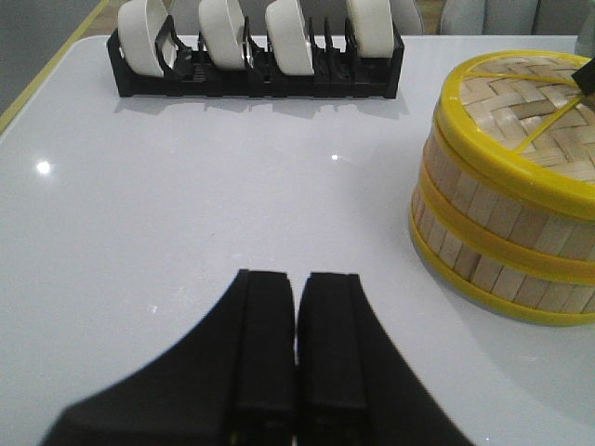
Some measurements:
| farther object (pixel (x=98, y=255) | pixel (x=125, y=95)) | pixel (x=125, y=95) |
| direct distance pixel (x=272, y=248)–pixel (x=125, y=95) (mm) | 366 |
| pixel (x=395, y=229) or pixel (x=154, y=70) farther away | pixel (x=154, y=70) |
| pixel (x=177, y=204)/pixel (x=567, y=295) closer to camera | pixel (x=567, y=295) |
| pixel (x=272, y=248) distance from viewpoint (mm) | 450 |
